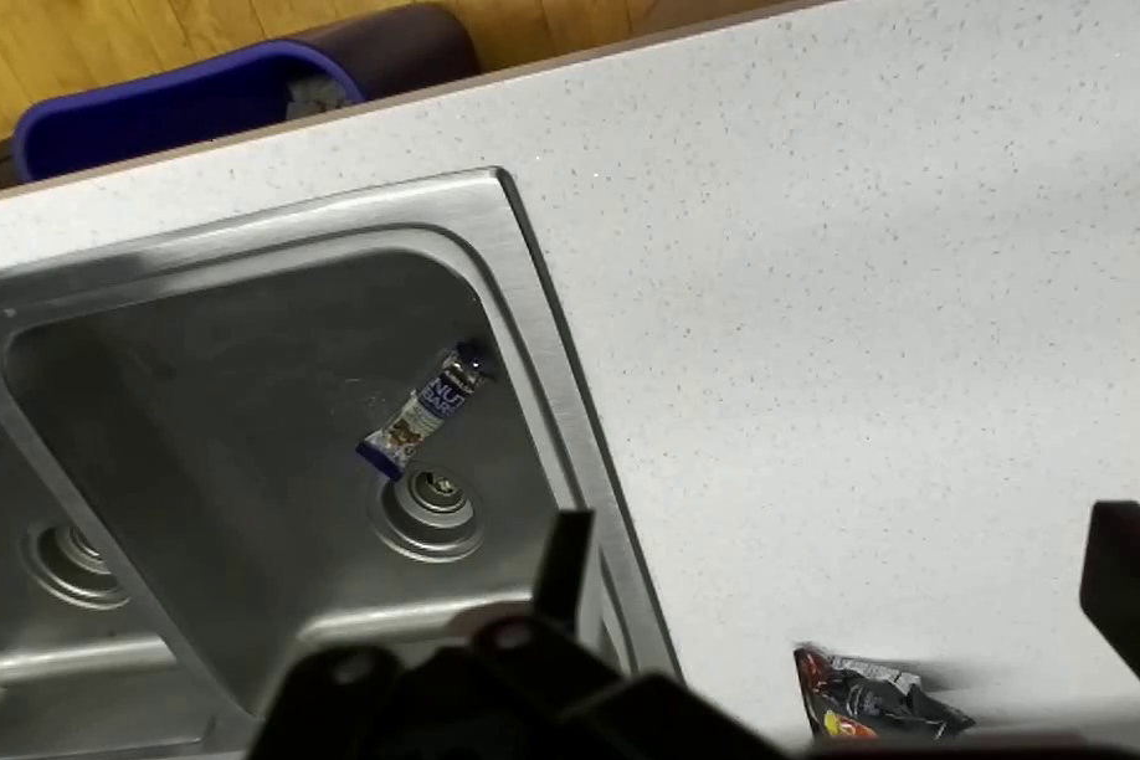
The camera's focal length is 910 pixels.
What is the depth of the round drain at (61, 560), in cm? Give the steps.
Real size ≈ 10.3 cm
Opposite edges: (35, 532), (107, 609)
Size in pixels = sqrt((107 - 35)^2 + (609 - 532)^2) = 105 px
Depth = focal length * real size / size in pixels = 910 * 10.3 / 105 = 89.3 cm
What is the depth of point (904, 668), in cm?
71.4
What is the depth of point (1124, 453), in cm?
59.0
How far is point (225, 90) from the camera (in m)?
0.88
